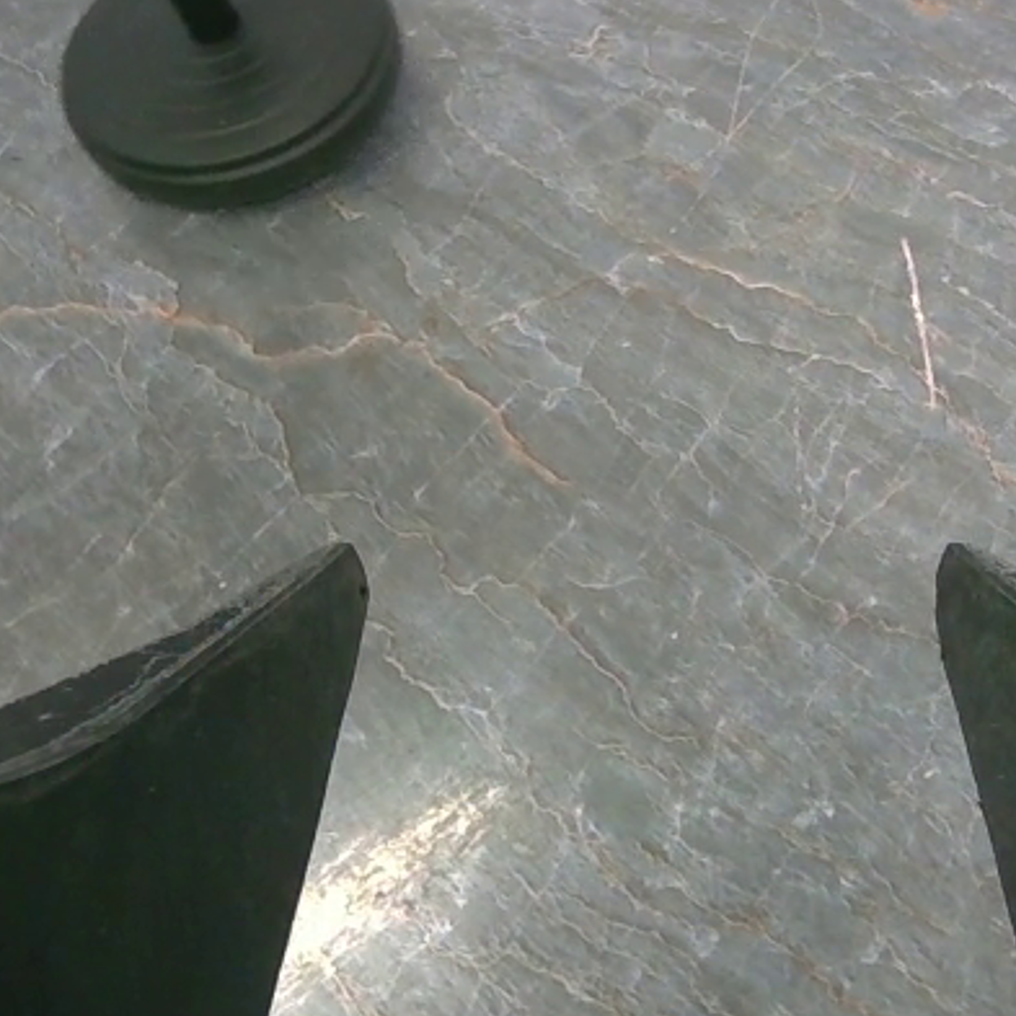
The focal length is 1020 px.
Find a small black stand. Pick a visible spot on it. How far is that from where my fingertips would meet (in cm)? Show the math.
Where the fingertips would meet: pixel (649, 572), depth ≈ 14.9 cm
Small black stand: pixel (233, 68), depth ≈ 32.8 cm
Forward = object depth − fingertip depth = 32.8 − 14.9 = 17.9 cm
Right of the fingertips ≈ -13.8 cm
Down from the fingertips ≈ -13.9 cm
Total distance = √(forward² + right² + down²) = √(17.9² + (-13.8)² + (-13.9)²) = 26.5 cm
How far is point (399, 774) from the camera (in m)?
0.244
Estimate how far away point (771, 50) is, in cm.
39.7
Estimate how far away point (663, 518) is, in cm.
28.5
